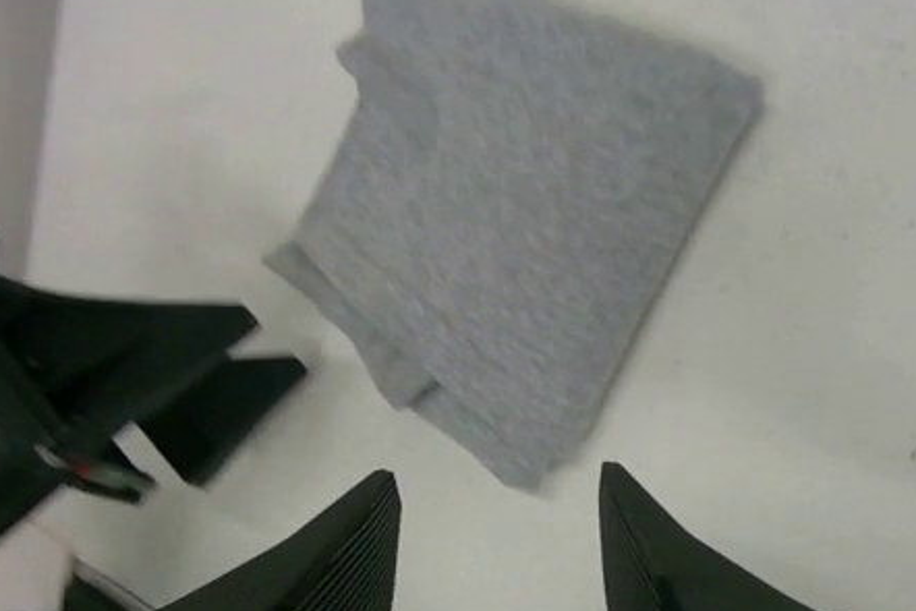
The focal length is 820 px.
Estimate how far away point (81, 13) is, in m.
0.60
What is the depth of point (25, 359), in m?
0.31
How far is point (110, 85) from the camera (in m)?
0.56
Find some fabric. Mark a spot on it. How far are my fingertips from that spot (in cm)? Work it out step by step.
Where the fingertips would meet: at (496, 486), depth ≈ 14.9 cm
Fabric: at (535, 150), depth ≈ 32.7 cm
Ahead = object depth − fingertip depth = 32.7 − 14.9 = 17.8 cm
Right of the fingertips ≈ 1.0 cm
Down from the fingertips ≈ -11.1 cm
Total distance = √(ahead² + right² + down²) = √(17.8² + 1.0² + (-11.1)²) = 21.0 cm
